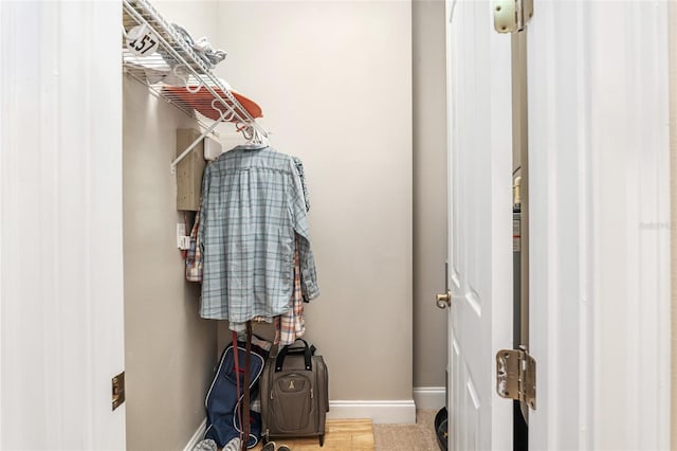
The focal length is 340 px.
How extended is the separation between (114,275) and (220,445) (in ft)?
5.00

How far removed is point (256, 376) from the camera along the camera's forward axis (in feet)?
6.04

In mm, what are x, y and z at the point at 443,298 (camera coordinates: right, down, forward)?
(379, 261, 1209)

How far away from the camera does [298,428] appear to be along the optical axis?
1766mm

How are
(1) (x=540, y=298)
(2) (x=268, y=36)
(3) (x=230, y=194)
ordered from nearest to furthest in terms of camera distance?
(1) (x=540, y=298) → (3) (x=230, y=194) → (2) (x=268, y=36)

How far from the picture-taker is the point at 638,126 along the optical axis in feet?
1.34

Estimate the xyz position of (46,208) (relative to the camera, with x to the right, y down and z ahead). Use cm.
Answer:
(-46, -3, 52)

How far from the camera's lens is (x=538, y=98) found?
1.73ft

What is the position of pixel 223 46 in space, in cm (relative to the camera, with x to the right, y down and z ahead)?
(-68, -106, 199)

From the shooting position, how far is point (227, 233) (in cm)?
157

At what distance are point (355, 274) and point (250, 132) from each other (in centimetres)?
100

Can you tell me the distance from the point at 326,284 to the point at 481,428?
4.45 feet

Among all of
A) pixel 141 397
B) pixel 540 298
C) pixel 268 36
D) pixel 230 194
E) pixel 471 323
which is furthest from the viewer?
pixel 268 36

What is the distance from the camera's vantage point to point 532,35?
22.0 inches

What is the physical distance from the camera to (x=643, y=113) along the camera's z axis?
1.33 feet

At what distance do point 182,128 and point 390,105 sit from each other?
1.16m

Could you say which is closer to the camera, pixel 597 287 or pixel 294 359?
pixel 597 287

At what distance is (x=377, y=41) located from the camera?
6.55 ft

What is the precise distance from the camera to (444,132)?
214 cm

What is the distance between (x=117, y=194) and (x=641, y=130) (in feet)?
2.67

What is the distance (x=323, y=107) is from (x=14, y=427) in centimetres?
184

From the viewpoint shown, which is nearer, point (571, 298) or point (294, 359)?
point (571, 298)

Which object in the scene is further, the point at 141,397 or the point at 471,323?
the point at 141,397
